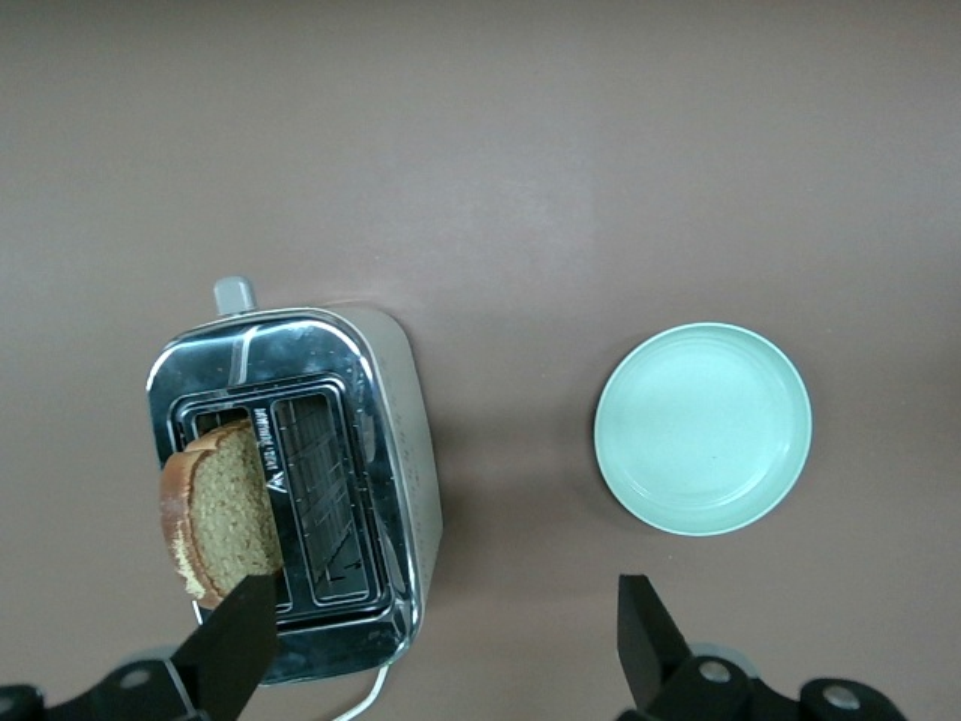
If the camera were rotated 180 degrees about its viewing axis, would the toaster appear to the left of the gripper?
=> No
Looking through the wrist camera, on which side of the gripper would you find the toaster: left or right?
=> Left
